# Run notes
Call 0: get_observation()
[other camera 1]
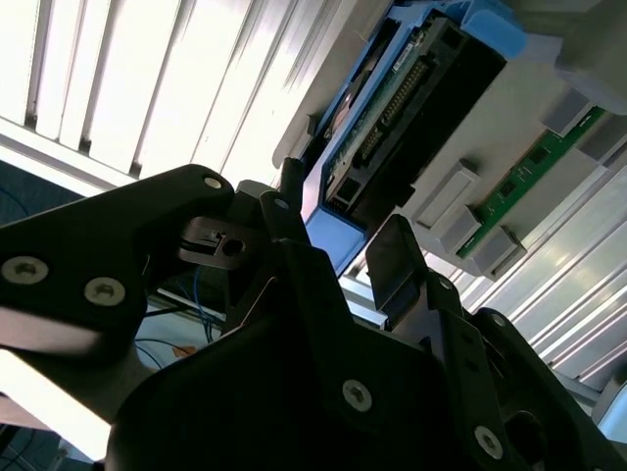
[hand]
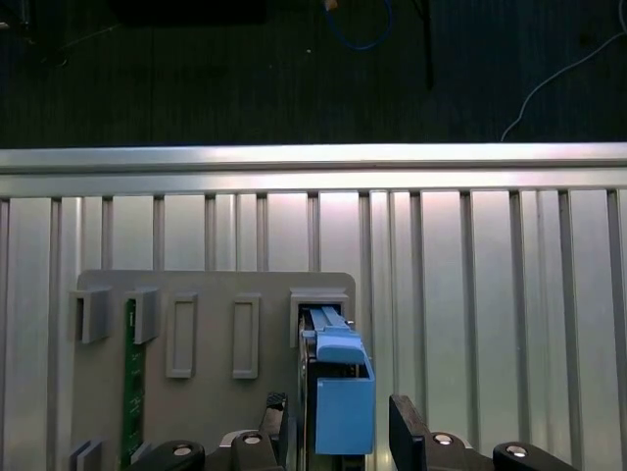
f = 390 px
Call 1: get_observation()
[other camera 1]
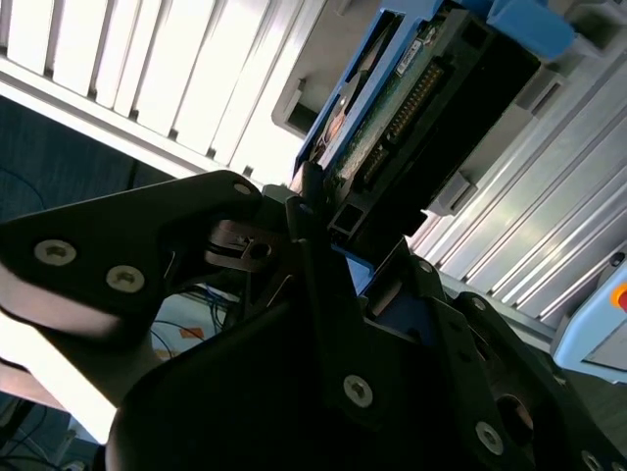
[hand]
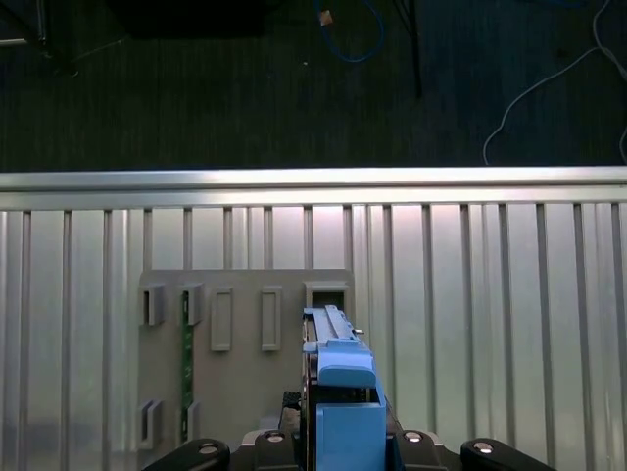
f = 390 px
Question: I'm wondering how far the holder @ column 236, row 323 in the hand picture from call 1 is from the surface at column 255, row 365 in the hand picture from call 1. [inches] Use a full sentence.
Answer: The 3D distance between the surface at column 255, row 365 in the hand picture from call 1 and the holder @ column 236, row 323 in the hand picture from call 1 comes to 1.7 in.

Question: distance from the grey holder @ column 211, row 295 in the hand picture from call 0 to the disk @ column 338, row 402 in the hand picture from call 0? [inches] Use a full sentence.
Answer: A straight line from the grey holder @ column 211, row 295 in the hand picture from call 0 to the disk @ column 338, row 402 in the hand picture from call 0 would be 6.7 in long.

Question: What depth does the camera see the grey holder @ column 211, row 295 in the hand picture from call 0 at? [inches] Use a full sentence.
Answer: The camera depth at the grey holder @ column 211, row 295 in the hand picture from call 0 is 11.2 in.

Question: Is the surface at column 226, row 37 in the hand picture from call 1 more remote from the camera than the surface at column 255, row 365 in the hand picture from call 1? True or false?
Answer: True

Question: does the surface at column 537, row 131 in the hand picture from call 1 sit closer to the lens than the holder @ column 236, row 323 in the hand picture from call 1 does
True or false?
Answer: False

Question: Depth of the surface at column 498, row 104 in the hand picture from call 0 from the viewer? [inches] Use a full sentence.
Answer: The distance from the camera to the surface at column 498, row 104 in the hand picture from call 0 is 45.5 in.

